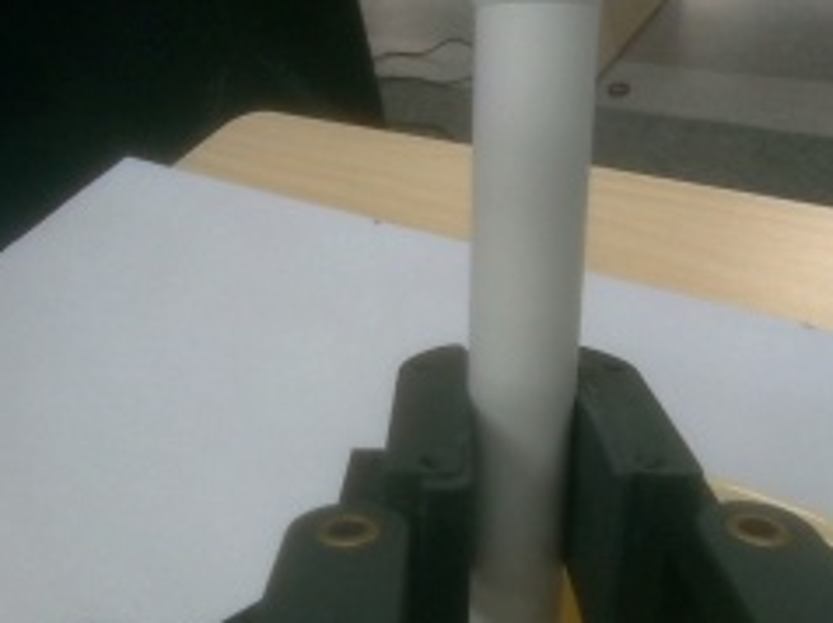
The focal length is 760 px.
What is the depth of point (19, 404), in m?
0.330
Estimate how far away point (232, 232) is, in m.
0.388
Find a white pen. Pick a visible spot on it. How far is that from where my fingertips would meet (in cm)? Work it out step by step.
Where the fingertips would meet: at (502, 416), depth ≈ 11.2 cm
White pen: at (519, 288), depth ≈ 8.7 cm
Ahead = object depth - fingertip depth = 8.7 - 11.2 = -2.5 cm
Right of the fingertips ≈ 0.0 cm
Down from the fingertips ≈ -1.6 cm
Distance = √(ahead² + right² + down²) = √((-2.5)² + 0.0² + (-1.6)²) = 3.0 cm
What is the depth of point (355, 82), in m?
1.330
